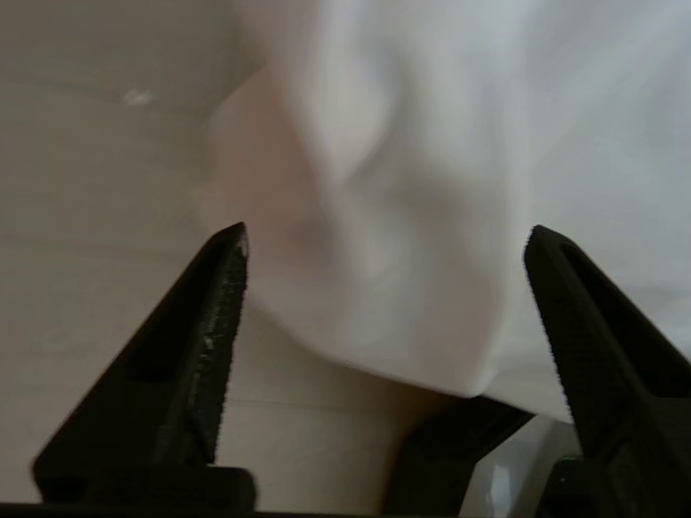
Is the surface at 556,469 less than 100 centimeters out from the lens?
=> yes
